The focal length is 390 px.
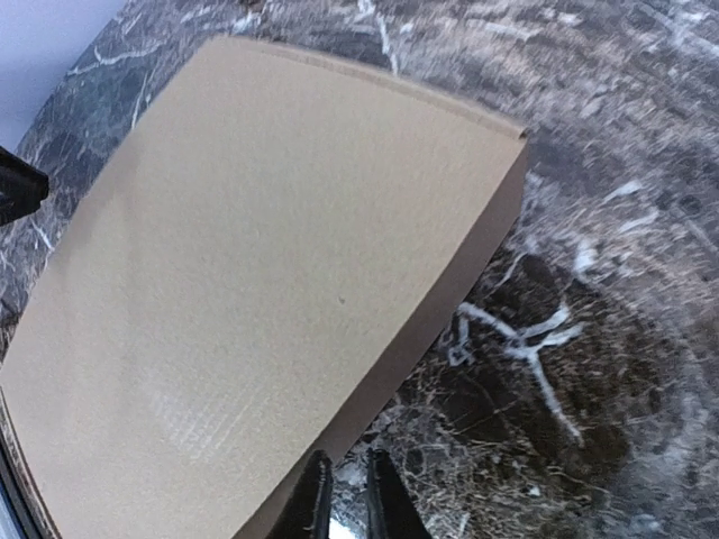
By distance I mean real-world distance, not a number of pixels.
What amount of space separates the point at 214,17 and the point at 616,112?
0.358 metres

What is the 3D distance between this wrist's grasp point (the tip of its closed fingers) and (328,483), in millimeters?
16

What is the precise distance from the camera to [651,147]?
0.145 metres

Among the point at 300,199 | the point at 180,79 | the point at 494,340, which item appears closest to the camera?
the point at 300,199

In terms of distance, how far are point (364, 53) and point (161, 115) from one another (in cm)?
13.3

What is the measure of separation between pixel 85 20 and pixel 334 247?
0.677m

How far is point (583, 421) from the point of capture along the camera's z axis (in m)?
0.126

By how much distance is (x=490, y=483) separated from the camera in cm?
13.1

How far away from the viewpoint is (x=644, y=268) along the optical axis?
13.4 centimetres

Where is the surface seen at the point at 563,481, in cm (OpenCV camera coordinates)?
(8.5, 8.4, 12.1)

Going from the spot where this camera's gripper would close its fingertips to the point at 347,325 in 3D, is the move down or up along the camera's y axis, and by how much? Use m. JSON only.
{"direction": "up", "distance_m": 0.037}

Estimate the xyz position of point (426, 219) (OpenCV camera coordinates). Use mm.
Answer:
(22, -15, 108)

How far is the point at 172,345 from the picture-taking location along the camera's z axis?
0.404ft

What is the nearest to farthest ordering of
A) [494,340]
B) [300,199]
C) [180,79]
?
1. [300,199]
2. [494,340]
3. [180,79]

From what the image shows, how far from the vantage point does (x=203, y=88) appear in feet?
0.538

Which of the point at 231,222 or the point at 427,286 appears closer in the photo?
the point at 427,286

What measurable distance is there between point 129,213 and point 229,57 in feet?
0.297

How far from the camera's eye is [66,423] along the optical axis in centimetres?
13.2

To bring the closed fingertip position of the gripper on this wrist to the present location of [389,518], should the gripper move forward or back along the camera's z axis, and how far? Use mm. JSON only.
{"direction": "back", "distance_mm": 31}

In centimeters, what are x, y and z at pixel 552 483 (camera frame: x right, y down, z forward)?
(8.1, 8.5, 12.3)

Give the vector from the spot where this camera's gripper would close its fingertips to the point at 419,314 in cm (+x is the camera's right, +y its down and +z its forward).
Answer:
(2.0, -3.9, 1.5)

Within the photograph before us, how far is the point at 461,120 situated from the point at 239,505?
13.8 centimetres

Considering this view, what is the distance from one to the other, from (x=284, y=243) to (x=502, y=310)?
93 mm

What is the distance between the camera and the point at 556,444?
0.127 metres

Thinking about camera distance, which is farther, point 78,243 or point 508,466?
point 78,243

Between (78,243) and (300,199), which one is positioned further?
(78,243)

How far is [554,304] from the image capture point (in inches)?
5.68
